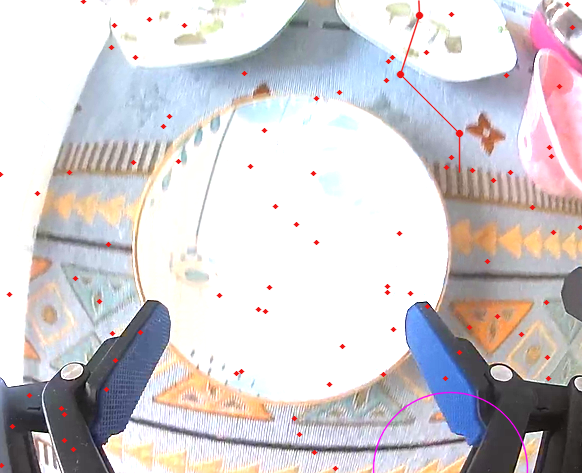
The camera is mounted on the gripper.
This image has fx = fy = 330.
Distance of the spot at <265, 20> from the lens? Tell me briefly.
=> It's about 252 mm away.
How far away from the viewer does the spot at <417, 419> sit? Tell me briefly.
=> The depth is 194 mm.
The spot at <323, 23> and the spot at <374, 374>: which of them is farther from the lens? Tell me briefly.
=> The spot at <323, 23> is the more distant one.
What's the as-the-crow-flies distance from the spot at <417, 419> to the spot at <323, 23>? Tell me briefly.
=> Somewhere around 349 mm.
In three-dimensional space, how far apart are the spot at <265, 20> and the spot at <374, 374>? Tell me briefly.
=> Roughly 298 mm in a straight line.
